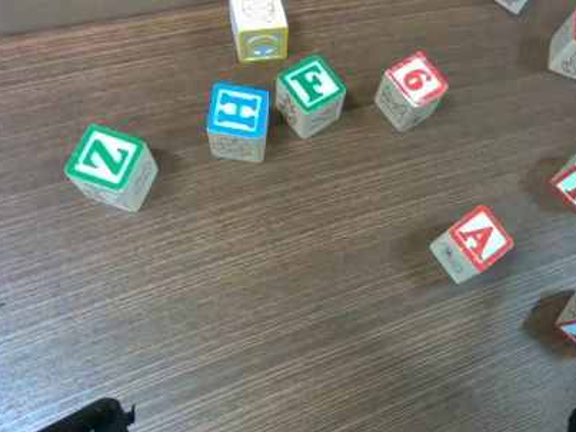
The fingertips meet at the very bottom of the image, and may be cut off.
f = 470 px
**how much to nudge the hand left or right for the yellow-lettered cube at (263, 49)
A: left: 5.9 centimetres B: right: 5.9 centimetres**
A

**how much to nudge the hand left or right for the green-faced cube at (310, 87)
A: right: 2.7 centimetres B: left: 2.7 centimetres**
B

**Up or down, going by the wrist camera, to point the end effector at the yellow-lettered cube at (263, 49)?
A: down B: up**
B

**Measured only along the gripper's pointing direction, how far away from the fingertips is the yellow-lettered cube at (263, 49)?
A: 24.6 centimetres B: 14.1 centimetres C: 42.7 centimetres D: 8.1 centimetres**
A

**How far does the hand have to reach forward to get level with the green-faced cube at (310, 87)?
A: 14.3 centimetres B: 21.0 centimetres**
B

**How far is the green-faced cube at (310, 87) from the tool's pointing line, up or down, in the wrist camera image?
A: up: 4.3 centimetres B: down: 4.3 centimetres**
A

